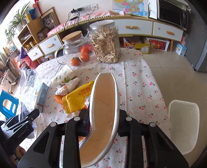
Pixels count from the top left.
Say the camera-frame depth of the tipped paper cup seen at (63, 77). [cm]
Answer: 23.4
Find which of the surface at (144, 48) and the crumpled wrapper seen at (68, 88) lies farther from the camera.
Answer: surface at (144, 48)
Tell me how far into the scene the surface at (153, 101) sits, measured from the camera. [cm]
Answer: 18.5
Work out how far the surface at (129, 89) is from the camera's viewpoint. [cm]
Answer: 21.6
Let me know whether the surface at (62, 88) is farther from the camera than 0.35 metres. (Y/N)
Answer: N
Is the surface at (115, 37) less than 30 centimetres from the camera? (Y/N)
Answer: Y
